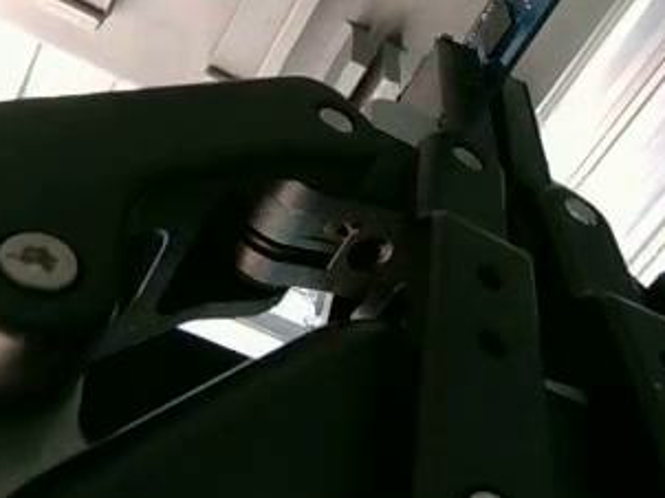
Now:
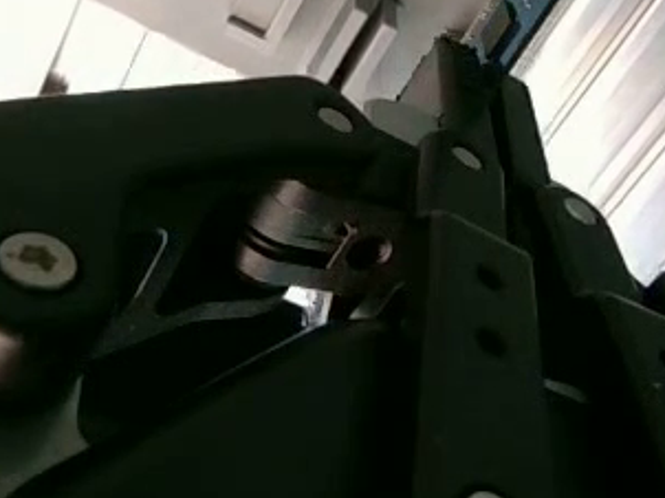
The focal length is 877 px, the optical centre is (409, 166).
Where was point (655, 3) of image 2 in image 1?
out of view
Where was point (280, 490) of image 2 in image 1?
on the gripper
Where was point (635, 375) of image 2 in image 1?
on the gripper
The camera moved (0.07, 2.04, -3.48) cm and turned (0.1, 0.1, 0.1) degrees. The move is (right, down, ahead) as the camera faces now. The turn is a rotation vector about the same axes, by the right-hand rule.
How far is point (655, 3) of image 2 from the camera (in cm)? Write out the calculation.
Match in image 1: out of view, so can't triangulate
Depth ~ 29.0 cm
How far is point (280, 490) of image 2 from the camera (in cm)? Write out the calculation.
Match in image 1: it moves with the camera, so can't triangulate
Depth ~ 6.9 cm
